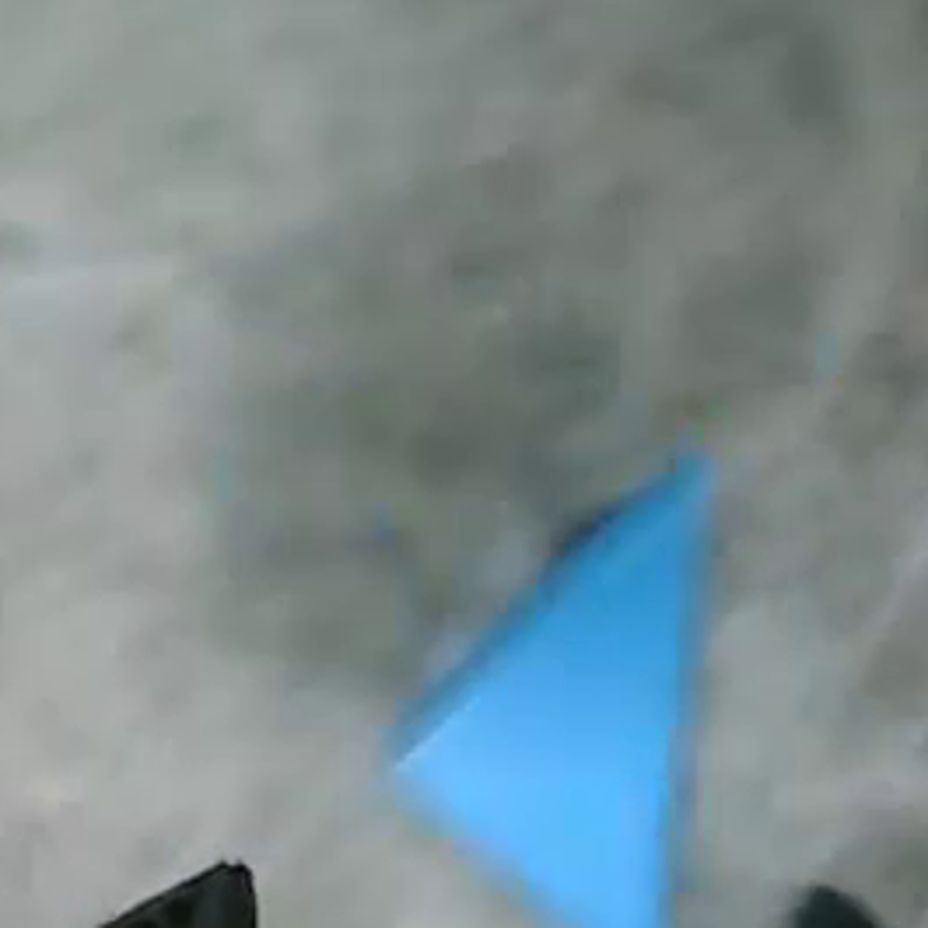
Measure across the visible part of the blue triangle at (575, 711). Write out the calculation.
Physical span ≈ 2.2 cm
Edge pixels: (427, 696), (688, 724)
Apparent span = √((688 − 427)² + (724 − 696)²) = 262 px
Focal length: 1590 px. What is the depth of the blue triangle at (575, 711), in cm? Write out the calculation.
Depth = focal length × physical span / apparent span = 1590 × 2.2 / 262 = 13.4 cm
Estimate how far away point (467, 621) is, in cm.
14.1
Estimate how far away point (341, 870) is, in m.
0.151
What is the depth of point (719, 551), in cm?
13.7
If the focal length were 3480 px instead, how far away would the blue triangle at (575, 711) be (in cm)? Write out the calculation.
Depth = focal length × physical span / apparent span = 3480 × 2.2 / 262 = 29.2 cm
